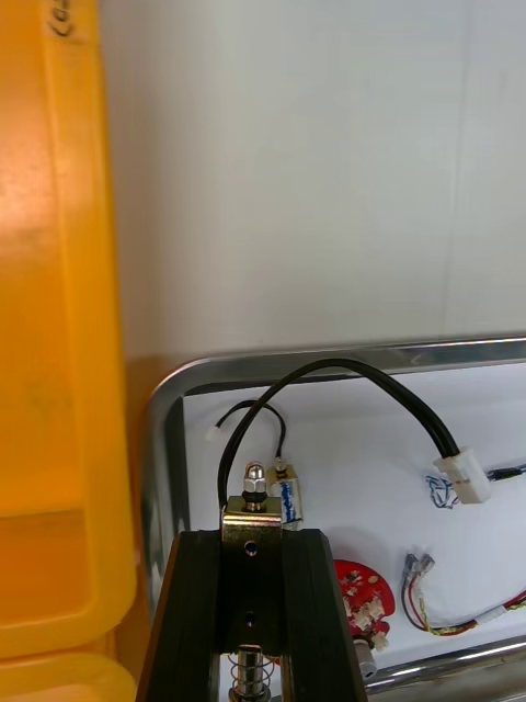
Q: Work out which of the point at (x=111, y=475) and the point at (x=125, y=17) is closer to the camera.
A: The point at (x=111, y=475) sits closer.
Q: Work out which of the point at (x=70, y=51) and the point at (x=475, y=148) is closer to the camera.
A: The point at (x=70, y=51) sits closer.
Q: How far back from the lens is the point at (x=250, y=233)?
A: It's roughly 22 cm from the lens.
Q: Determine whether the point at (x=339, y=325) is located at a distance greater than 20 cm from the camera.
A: yes
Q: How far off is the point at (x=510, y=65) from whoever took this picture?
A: About 23 cm.
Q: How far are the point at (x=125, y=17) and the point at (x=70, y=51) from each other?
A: My estimate is 8 cm.
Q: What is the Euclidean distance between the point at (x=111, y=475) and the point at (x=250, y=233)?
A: About 13 cm, straight-line.
